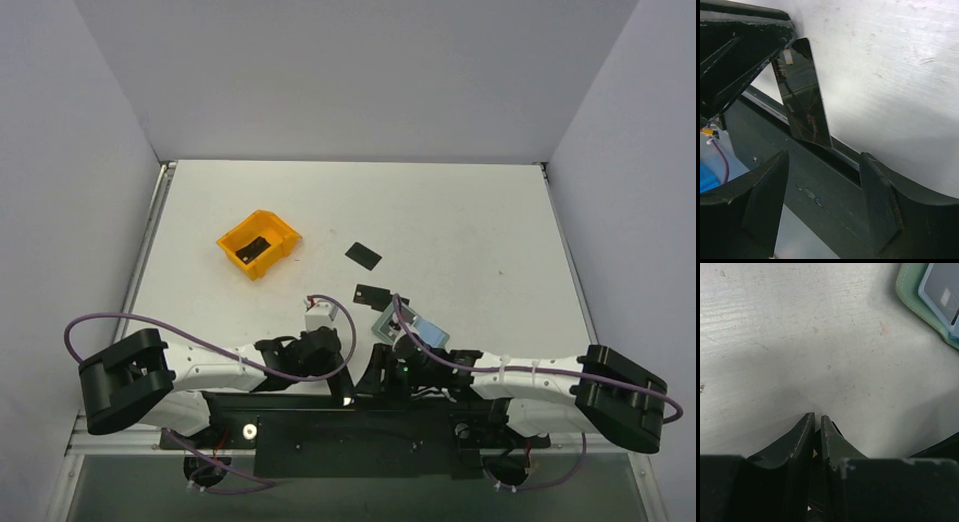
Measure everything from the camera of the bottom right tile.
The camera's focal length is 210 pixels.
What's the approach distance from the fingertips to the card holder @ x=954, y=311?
8 cm

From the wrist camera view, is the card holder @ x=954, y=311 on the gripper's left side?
No

